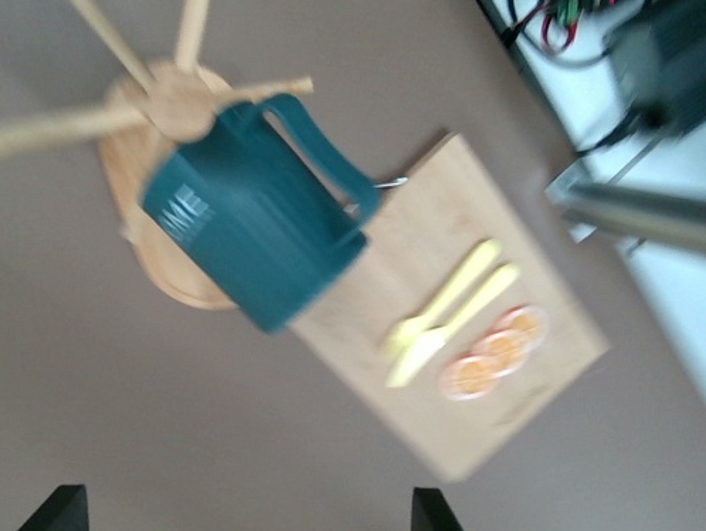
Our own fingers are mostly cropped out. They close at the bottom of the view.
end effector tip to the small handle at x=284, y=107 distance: 18 centimetres
